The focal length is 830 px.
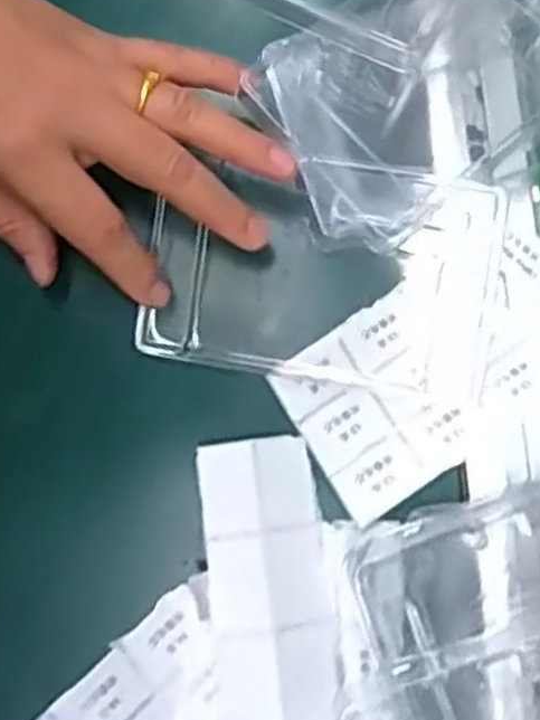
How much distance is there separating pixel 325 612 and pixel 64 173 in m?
0.182

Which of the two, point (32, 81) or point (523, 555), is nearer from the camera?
point (32, 81)

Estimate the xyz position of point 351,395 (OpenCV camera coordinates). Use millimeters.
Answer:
(32, 11, 336)

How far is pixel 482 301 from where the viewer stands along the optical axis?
0.339 meters

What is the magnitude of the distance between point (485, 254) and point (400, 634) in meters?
0.144

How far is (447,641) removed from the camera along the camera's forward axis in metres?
0.333

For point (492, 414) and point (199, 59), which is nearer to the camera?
point (199, 59)

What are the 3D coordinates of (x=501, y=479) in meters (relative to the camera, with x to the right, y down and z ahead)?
(0.086, 0.040, 0.328)

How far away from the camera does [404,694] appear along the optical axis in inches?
13.05

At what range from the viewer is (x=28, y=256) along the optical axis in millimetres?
316

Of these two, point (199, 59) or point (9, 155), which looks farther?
point (199, 59)

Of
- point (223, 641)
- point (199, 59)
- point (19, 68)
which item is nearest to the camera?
point (19, 68)

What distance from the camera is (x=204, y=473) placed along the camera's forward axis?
0.331m

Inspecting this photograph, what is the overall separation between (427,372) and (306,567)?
84mm

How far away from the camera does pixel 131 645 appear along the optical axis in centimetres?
33.8

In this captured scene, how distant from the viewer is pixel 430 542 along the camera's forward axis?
333mm

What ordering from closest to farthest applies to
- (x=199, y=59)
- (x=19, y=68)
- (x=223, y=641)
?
(x=19, y=68) → (x=199, y=59) → (x=223, y=641)

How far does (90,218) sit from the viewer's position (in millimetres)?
283

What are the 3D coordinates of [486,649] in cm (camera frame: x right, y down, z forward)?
(7.8, 9.8, 33.3)

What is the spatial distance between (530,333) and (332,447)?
0.296ft

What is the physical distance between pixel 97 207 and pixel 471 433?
164mm

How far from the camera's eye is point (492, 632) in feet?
1.091
